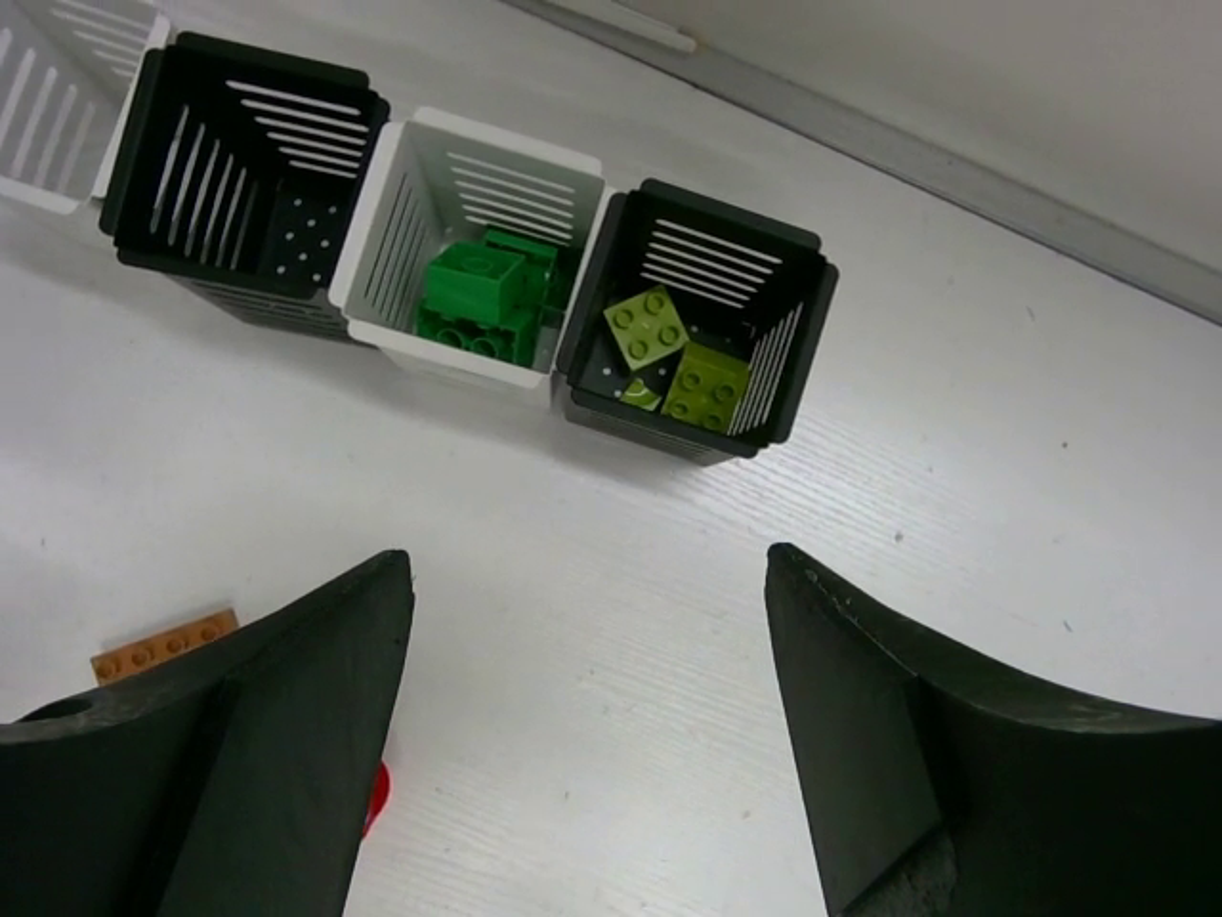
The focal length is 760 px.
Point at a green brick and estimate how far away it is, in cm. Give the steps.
Location: (646, 325)
Edge pixels: (633, 298), (660, 357)
Span in pixels = √((660 - 633)² + (357 - 298)²) = 65 px
Real span ≈ 3.0 cm
Depth = focal length × real span / span in pixels = 760 × 3.0 / 65 = 35.1 cm
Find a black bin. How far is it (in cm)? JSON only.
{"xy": [749, 281], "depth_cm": 31.8}
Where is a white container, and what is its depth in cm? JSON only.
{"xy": [447, 176], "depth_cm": 30.4}
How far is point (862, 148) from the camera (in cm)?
39.7
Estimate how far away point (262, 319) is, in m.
0.335
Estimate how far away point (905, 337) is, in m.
0.382
